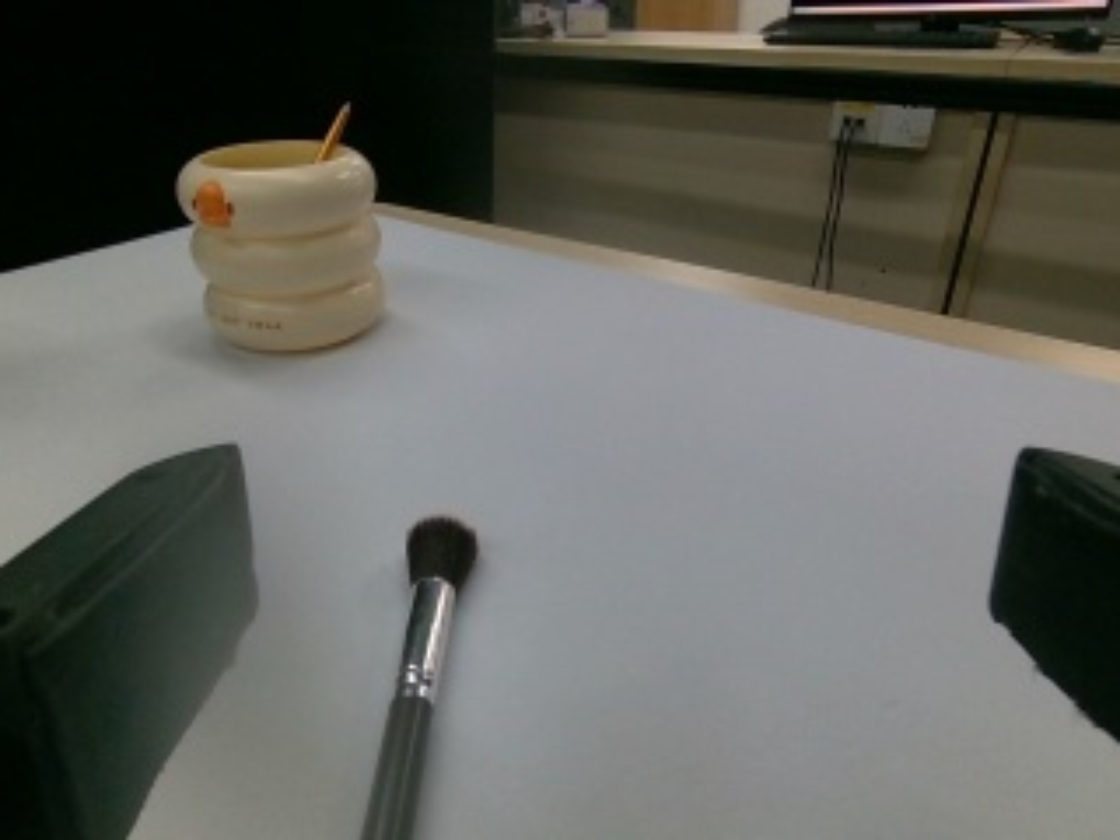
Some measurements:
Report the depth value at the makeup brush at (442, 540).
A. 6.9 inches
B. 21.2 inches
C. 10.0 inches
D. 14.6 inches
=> C
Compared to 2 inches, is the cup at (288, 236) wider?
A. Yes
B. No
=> A
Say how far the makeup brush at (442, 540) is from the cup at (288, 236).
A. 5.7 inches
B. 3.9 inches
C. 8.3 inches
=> C
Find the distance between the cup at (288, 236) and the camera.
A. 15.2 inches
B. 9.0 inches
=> A
